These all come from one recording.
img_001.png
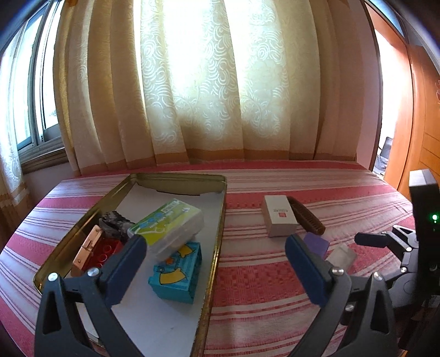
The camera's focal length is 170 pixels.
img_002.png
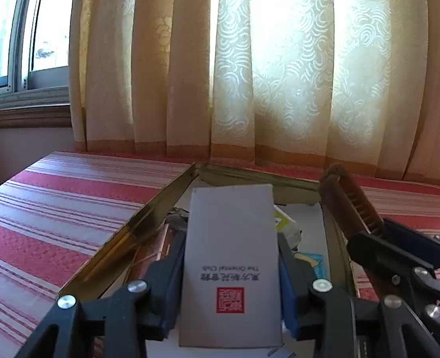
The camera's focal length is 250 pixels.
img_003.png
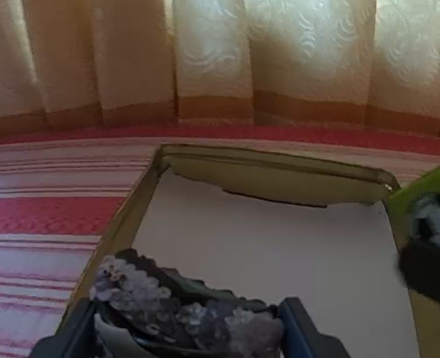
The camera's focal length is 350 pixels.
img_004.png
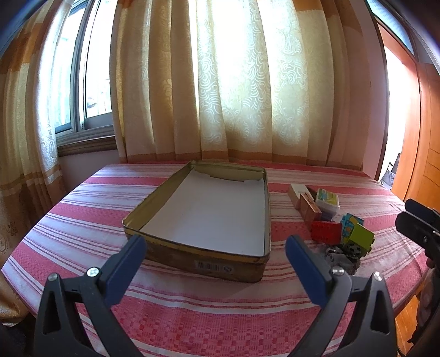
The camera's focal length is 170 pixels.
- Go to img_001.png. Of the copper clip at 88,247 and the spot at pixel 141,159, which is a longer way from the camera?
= spot at pixel 141,159
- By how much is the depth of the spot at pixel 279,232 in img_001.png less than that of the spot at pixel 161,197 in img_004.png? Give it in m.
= 0.086
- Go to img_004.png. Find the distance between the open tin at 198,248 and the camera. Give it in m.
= 0.169
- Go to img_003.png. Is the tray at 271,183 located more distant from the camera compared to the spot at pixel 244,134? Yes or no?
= No
